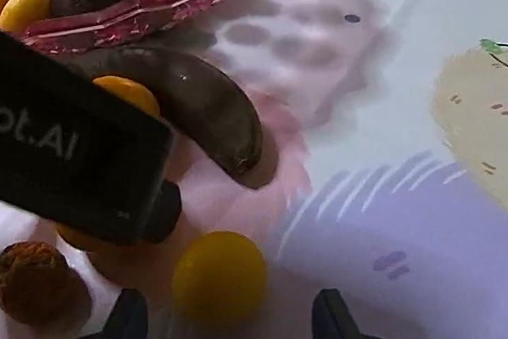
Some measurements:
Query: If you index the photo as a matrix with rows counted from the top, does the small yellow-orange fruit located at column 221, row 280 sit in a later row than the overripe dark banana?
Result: Yes.
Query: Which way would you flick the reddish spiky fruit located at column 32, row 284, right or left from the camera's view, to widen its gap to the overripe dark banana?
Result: Left.
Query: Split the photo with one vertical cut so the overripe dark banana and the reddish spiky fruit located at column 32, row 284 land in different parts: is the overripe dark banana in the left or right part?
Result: Right.
